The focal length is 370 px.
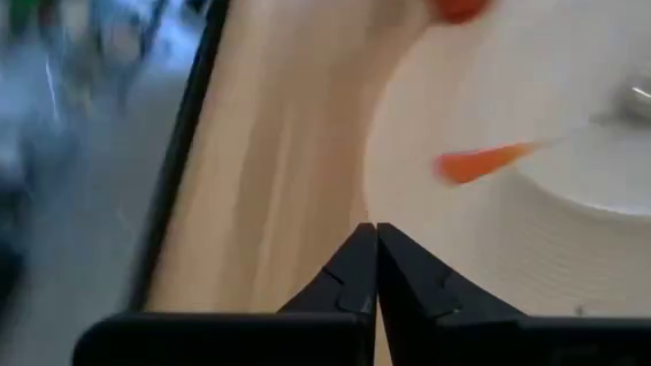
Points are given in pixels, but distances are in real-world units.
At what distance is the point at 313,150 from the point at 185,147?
0.21 meters

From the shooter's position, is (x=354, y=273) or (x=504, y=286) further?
(x=504, y=286)

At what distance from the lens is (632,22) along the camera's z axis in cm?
26.6

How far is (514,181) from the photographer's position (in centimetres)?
27.3

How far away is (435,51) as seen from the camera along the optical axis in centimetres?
35.5

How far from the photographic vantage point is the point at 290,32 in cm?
49.2

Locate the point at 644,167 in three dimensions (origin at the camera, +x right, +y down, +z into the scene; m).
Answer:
(0.205, -0.010, 0.231)

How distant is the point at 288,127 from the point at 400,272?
1.205 ft

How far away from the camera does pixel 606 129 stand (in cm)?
25.1

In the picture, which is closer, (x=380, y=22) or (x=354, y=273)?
(x=354, y=273)

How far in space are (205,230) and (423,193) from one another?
0.27m

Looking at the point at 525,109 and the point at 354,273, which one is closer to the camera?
the point at 354,273

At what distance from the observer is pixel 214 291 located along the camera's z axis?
0.41m

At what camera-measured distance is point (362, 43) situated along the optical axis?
0.41 meters

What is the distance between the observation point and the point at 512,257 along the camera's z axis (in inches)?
10.12

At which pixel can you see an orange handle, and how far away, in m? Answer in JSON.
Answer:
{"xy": [487, 160], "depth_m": 0.290}

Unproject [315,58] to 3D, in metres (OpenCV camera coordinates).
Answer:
(-0.012, -0.150, 0.447)

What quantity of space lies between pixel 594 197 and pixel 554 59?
0.12m
